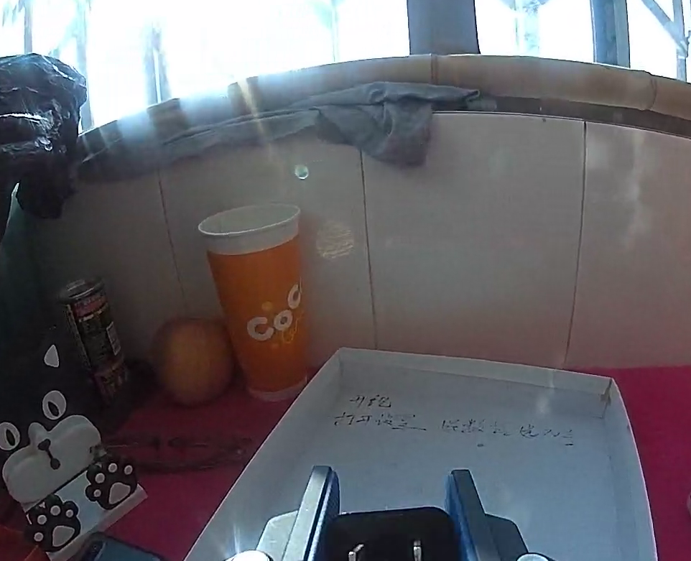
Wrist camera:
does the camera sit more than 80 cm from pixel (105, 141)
No.
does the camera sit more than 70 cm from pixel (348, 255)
No.
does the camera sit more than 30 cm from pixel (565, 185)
Yes.
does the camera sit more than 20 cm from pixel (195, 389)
Yes.
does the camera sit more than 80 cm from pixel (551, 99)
No.
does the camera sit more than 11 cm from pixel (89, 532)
Yes.
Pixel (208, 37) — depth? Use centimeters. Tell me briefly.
Approximately 54.1 cm.
